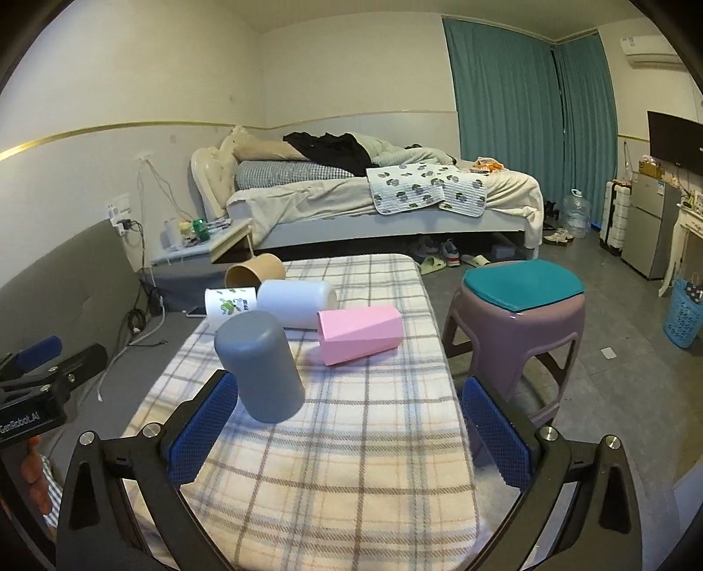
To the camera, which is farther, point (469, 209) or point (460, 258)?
point (460, 258)

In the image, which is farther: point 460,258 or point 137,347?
point 460,258

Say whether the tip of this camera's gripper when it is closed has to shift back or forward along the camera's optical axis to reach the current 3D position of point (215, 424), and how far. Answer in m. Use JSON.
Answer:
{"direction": "back", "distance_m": 0.047}

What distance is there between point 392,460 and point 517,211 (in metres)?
1.63

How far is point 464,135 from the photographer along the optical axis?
2.44 m

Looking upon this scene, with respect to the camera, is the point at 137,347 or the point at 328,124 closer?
the point at 137,347

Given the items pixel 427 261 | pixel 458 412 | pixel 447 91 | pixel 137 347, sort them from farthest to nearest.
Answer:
pixel 447 91
pixel 427 261
pixel 137 347
pixel 458 412

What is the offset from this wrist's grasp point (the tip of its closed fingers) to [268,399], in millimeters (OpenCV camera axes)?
(-80, 63, 108)

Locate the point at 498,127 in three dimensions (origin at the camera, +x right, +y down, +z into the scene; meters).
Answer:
(1.691, -1.931, 2.341)

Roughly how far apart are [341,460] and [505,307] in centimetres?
40.6

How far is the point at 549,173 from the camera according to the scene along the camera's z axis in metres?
2.49

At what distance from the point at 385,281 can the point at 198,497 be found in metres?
0.44

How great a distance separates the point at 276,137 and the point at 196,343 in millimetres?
2879

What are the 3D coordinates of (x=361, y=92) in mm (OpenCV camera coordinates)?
(113, -2143, 2285)

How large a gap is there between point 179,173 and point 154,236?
0.44 meters

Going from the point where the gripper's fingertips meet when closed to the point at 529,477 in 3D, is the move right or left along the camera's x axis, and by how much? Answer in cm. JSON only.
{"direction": "right", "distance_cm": 4.9}

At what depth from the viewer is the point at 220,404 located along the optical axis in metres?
0.09

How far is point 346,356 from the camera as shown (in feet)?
0.99

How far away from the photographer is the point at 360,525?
15.3 centimetres

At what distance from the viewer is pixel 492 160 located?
5.122 feet

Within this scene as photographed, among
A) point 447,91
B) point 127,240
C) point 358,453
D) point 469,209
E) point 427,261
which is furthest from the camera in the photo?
point 447,91

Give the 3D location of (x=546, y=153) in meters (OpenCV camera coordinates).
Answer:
(2.426, -1.757, 2.370)

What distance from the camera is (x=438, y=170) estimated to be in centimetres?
144.0

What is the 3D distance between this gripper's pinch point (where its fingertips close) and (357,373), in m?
0.18

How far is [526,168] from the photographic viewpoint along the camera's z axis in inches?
98.98

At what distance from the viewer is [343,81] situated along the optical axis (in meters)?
2.23

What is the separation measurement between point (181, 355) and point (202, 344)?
4.1 centimetres
